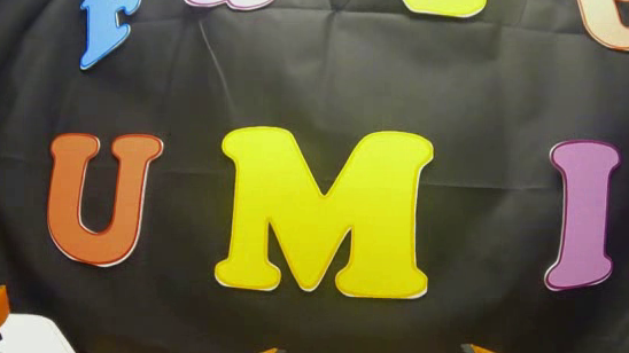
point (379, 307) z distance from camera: 549 millimetres.
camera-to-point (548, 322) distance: 509 millimetres.
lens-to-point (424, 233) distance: 553 millimetres.
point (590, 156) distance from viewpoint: 528 millimetres.
